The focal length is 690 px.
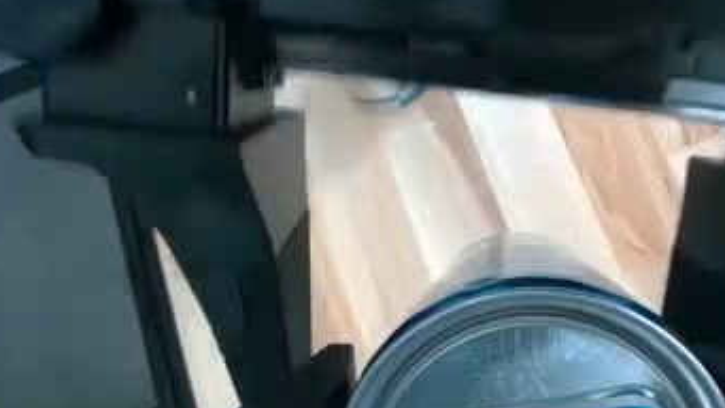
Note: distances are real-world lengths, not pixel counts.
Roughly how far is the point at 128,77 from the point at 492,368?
0.203 ft

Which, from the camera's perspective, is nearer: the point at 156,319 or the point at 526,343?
the point at 526,343

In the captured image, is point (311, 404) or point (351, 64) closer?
point (311, 404)

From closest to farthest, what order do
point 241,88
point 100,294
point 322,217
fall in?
point 241,88 → point 322,217 → point 100,294

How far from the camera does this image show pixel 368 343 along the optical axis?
35.8 cm

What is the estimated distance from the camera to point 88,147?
9.9cm

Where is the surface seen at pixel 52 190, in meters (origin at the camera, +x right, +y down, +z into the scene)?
(-0.183, -0.007, 0.455)

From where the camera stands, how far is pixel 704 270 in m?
0.13

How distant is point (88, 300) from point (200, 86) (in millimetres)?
355

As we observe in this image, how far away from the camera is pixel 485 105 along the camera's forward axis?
1.239 ft

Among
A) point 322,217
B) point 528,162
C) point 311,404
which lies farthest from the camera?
point 322,217

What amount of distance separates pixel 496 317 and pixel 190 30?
0.182ft

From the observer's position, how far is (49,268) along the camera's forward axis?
43.8cm

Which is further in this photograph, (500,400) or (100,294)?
(100,294)

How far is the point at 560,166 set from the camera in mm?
353

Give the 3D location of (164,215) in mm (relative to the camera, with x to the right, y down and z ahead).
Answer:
(-28, 2, 108)

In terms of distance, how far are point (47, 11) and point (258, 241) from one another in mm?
40

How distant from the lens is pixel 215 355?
38.4 centimetres

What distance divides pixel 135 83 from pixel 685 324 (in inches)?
4.23

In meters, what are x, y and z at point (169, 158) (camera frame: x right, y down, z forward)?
(-0.025, -0.006, 0.099)

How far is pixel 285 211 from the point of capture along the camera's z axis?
0.12 m

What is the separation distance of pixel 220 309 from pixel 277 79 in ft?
0.13

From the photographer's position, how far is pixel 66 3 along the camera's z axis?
0.09 metres
